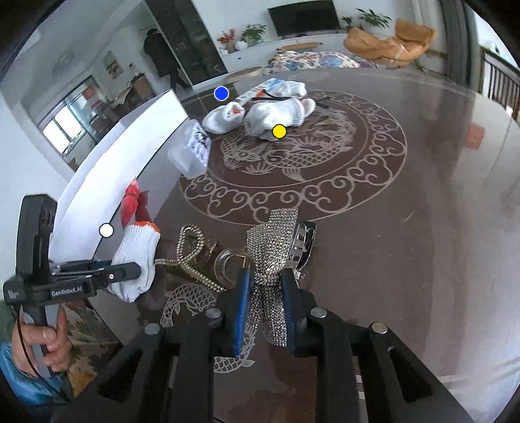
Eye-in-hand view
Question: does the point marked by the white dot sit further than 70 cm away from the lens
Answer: nope

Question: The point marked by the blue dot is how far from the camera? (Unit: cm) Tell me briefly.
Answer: Approximately 50.9 cm.

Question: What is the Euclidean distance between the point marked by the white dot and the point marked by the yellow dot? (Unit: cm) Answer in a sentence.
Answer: It comes to 37.2 cm.

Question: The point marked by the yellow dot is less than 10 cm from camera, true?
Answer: nope

